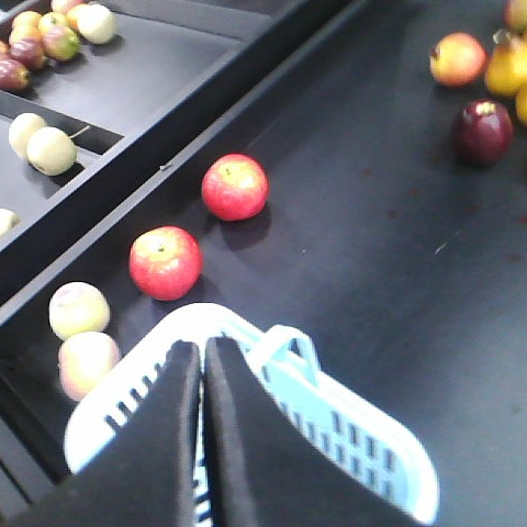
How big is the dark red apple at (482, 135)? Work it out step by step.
Actual size ≈ 8.4 cm
Edges: (482, 99), (482, 165)
Size in the image = 165 - 99 = 66 px
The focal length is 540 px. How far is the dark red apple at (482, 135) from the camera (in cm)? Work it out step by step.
Distance from the camera = focal length × actual size / size in the image = 540 × 8.4 / 66 = 68.7 cm
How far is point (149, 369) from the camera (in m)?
0.525
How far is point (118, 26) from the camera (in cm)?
130.7
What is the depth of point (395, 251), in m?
0.686
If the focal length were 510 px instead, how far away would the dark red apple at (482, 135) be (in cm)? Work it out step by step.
Distance from the camera = focal length × actual size / size in the image = 510 × 8.4 / 66 = 64.9 cm
